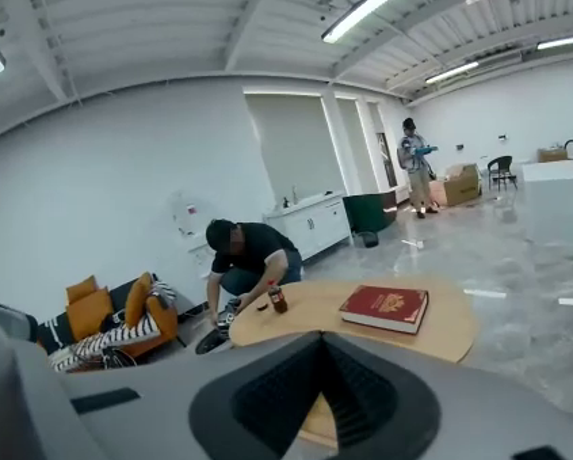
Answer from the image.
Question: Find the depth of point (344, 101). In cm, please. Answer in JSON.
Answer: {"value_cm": 372}

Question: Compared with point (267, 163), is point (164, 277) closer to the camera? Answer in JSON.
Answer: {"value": true}

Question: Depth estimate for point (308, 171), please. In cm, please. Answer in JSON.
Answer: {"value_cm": 322}

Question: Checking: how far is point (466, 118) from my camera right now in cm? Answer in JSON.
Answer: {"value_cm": 333}

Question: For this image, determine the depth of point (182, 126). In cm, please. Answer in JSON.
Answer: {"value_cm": 223}

